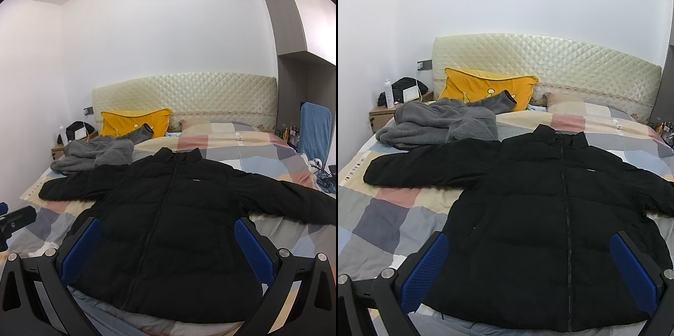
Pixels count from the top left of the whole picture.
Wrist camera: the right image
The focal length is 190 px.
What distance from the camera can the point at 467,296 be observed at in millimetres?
273

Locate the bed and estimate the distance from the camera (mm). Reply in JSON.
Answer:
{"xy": [375, 222], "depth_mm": 448}

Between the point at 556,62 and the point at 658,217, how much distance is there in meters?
1.131

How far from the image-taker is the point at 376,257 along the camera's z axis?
1.197ft

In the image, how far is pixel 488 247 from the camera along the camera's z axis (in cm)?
36.5

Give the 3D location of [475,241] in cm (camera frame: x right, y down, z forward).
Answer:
(-6.5, 15.2, 37.4)

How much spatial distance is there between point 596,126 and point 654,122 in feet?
2.670

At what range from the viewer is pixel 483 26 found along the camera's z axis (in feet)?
3.694

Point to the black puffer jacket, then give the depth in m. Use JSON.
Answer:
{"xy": [562, 222], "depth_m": 0.406}

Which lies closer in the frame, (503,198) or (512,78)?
(503,198)

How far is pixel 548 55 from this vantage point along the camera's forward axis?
1125 millimetres

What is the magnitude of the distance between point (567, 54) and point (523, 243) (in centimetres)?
123.9

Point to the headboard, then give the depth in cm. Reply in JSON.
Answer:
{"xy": [546, 56], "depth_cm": 113.2}

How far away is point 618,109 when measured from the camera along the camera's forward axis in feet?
3.661

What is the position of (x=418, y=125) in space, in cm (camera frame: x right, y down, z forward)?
(-40.9, -19.8, 81.3)

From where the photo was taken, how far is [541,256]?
1.117 feet

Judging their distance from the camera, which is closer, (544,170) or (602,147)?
(544,170)

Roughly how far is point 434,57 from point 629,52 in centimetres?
146.8

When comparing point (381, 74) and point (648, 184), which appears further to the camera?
point (381, 74)

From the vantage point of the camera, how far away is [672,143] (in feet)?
3.712
